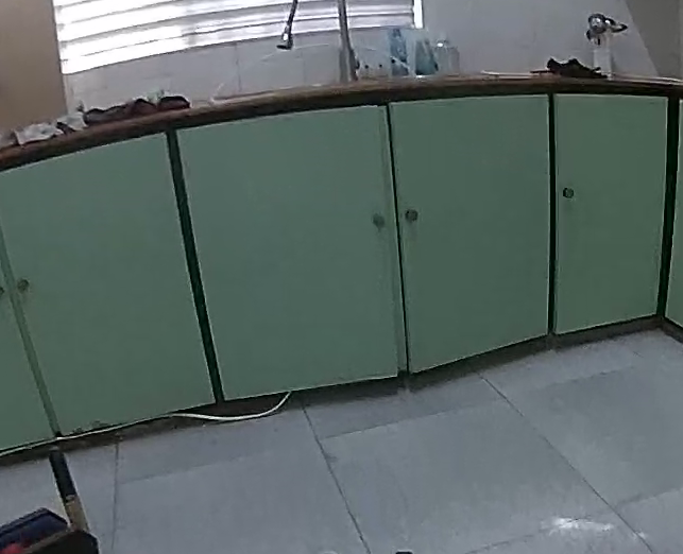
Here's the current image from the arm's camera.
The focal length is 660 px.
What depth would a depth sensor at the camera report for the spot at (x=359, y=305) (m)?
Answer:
Depth: 1.57 m.
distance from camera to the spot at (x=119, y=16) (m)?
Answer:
The spot at (x=119, y=16) sits about 1.73 m away.
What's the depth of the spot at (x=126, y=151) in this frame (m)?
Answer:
I'd estimate 1.35 m.
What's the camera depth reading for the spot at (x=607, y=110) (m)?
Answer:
That's 1.62 m.
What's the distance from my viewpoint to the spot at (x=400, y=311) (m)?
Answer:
Around 1.60 m.
